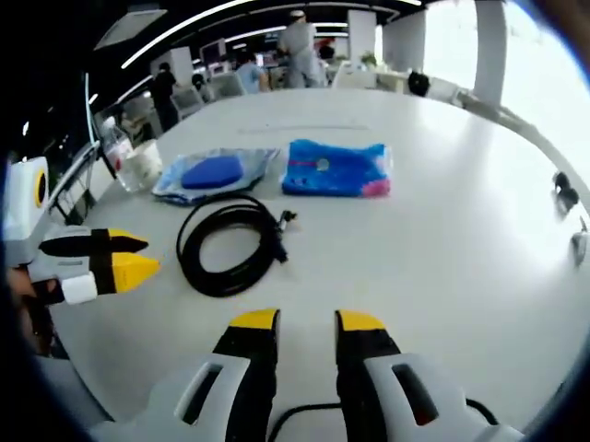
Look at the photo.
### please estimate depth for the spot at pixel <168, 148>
It's roughly 17.1 inches from the lens.

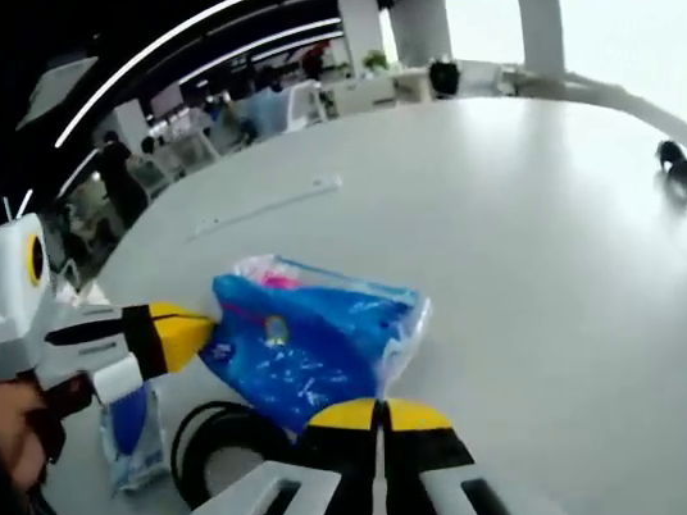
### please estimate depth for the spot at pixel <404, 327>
It's roughly 5.2 inches from the lens.

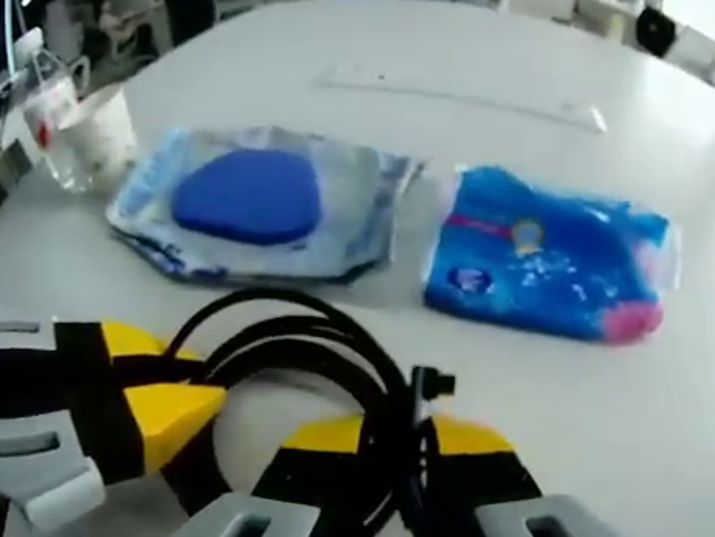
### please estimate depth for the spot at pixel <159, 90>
It's roughly 15.6 inches from the lens.

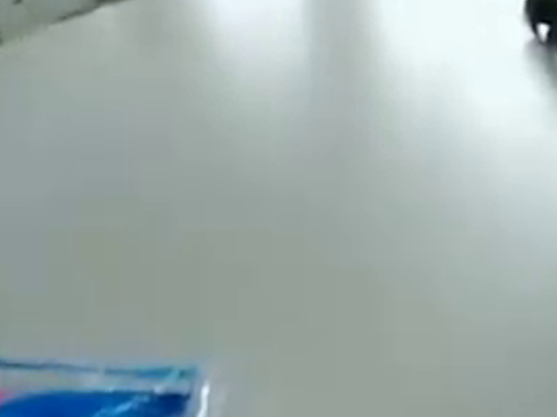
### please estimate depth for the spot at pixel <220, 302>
It's roughly 7.5 inches from the lens.

